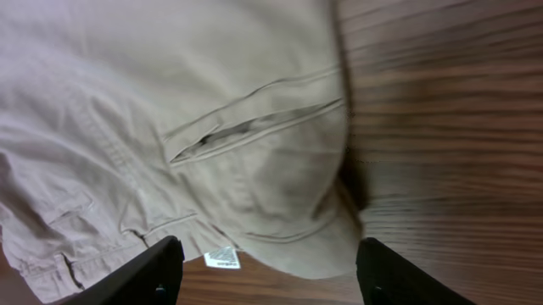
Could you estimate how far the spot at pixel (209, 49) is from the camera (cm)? It's 18.2 cm away.
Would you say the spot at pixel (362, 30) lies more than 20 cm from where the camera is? no
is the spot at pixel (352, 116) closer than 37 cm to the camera yes
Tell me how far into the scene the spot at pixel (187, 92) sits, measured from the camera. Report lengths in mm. Estimated at 198 mm.
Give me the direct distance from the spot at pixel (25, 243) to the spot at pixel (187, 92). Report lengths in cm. I'd say 32.7 cm.
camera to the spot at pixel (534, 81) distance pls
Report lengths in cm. Estimated at 12.5 cm.
